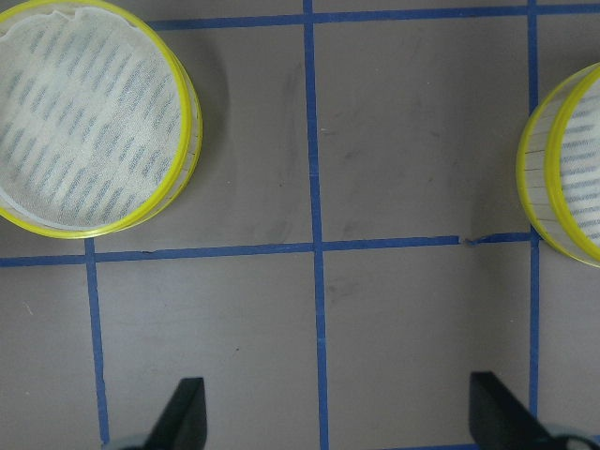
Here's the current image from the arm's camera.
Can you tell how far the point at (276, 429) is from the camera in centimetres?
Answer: 48.7 cm
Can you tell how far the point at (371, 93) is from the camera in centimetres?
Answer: 45.9 cm
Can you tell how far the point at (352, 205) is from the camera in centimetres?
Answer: 46.9 cm
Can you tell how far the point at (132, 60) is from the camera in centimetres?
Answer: 42.3 cm
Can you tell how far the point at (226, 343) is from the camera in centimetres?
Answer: 47.8 cm
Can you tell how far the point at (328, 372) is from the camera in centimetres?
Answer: 48.3 cm
